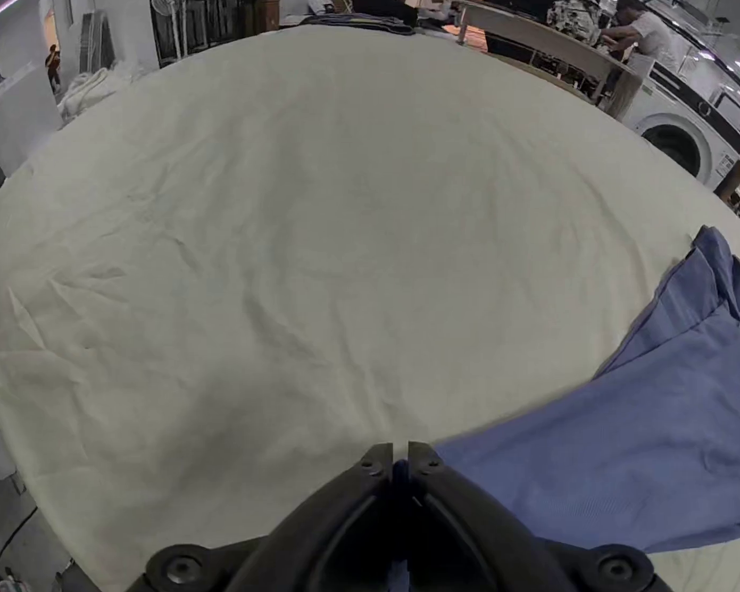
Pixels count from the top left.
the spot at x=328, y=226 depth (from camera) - 19 cm
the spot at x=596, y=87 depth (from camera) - 99 cm
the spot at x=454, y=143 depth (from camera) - 26 cm
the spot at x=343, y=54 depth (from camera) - 41 cm
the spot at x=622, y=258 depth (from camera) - 21 cm
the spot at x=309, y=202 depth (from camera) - 20 cm
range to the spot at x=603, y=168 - 31 cm
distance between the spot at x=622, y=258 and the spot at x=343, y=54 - 51 cm
